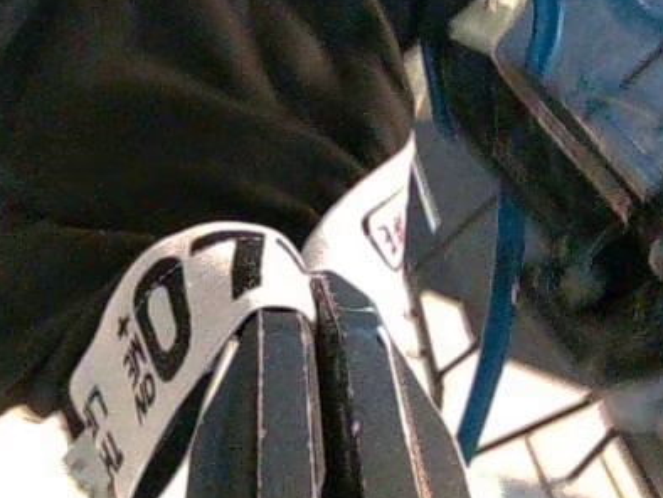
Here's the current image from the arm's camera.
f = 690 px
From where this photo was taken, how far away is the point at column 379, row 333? 3.3 inches
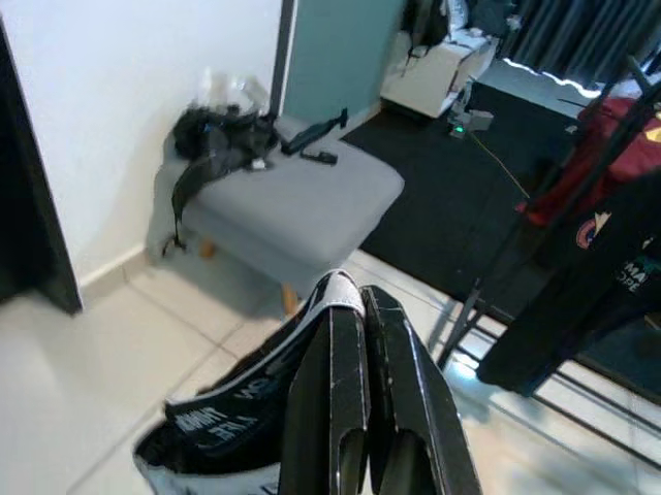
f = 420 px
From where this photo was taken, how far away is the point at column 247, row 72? 46.1 inches
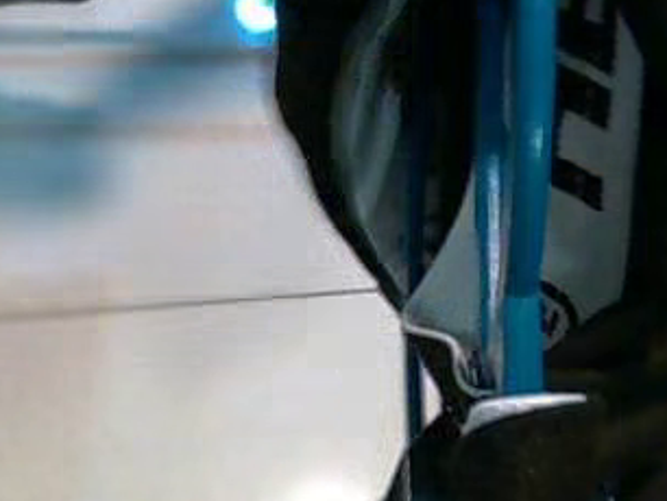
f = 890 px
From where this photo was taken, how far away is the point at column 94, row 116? 35.9 inches
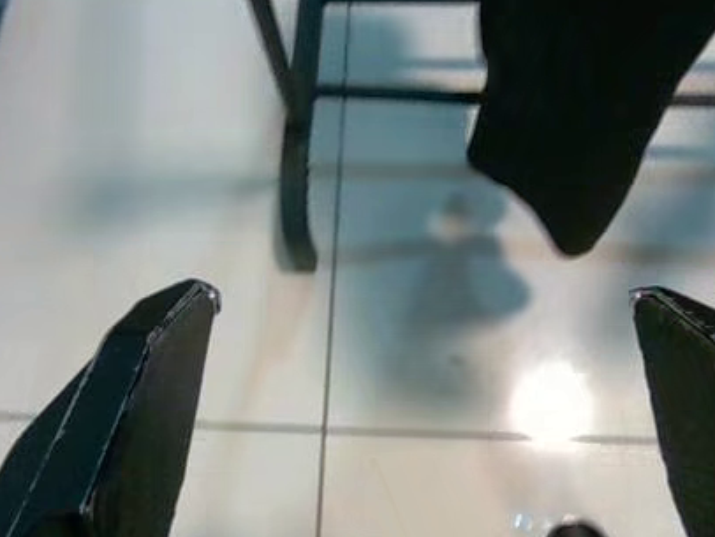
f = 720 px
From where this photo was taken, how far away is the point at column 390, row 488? 27.4 inches
